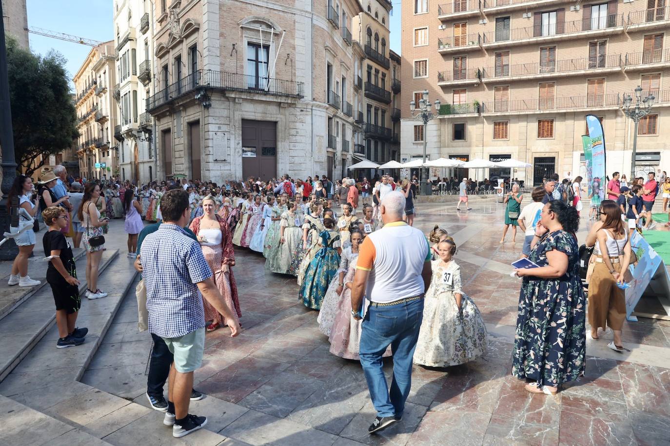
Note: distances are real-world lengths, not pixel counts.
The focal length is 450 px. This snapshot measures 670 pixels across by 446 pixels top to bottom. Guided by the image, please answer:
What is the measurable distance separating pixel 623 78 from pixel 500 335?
1341 inches

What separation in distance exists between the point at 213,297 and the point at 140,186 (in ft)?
108

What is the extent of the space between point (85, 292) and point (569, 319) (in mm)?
6505

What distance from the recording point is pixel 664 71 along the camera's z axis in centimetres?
3072

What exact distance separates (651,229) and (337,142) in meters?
19.0

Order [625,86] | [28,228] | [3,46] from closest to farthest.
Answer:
[28,228]
[3,46]
[625,86]

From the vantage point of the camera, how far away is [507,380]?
13.8ft

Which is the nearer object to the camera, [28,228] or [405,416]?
[405,416]

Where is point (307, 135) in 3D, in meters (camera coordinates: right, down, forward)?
(-1.46, -4.75, 24.45)

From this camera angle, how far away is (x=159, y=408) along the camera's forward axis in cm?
361

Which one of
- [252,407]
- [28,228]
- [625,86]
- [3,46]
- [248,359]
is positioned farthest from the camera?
[625,86]

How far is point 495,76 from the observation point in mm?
34688

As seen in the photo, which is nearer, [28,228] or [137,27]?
[28,228]

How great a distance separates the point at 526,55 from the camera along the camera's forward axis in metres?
34.0

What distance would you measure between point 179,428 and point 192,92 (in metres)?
21.6

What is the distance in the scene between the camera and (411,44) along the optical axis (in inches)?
1478

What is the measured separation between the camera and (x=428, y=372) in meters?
4.45

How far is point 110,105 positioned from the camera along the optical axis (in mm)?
44344

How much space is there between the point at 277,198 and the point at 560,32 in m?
31.2

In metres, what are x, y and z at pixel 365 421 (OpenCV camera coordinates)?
(0.24, 1.55, 3.54)

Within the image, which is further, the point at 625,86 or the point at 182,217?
the point at 625,86

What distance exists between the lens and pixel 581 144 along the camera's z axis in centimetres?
3288

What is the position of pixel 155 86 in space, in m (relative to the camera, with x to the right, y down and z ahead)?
(-11.60, -8.80, 29.27)
